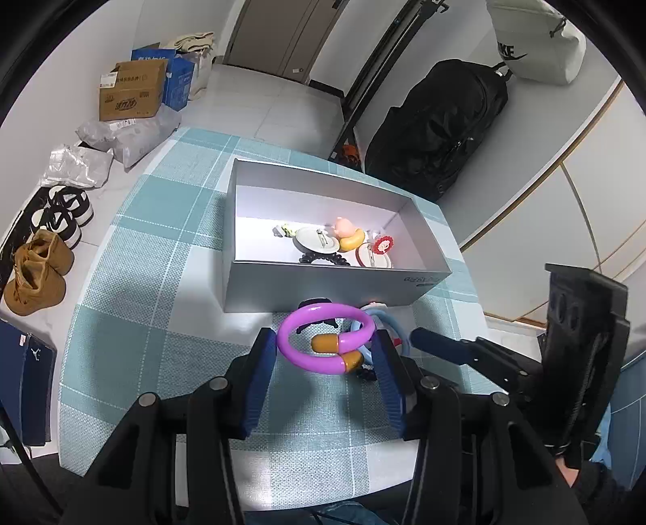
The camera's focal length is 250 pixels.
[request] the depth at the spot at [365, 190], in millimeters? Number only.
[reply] 223
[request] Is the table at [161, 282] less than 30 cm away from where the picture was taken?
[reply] yep
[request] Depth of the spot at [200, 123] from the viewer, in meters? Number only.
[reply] 0.939
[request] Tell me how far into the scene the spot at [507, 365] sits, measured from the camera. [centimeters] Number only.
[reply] 13.4
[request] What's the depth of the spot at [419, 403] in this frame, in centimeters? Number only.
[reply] 6.9
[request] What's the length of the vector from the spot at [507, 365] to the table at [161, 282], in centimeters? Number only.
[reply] 25.6
